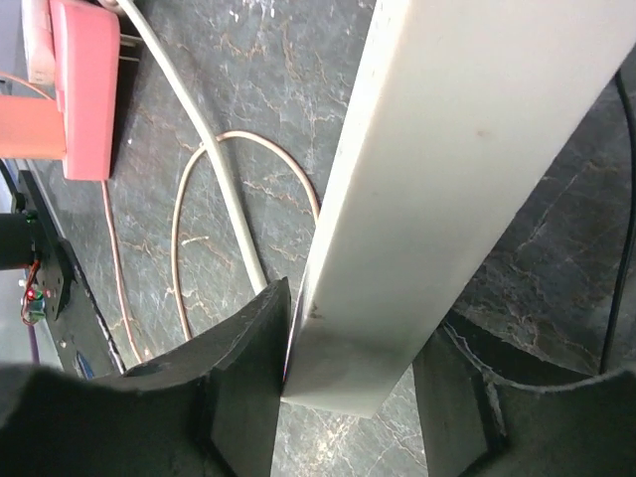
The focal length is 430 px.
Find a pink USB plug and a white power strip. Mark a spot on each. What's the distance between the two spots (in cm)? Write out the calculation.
Pink USB plug: at (28, 127), depth ~ 30.0 cm
White power strip: at (470, 149), depth ~ 7.3 cm
Difference across the image ~ 25.7 cm
Depth difference = 30.0 - 7.3 = 22.7 cm
Distance = sqrt(difference across the image**2 + depth difference**2) = sqrt(25.7**2 + 22.7**2) = 34.3 cm
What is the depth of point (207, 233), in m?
0.258
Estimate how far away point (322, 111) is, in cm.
19.1
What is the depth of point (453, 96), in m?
0.067
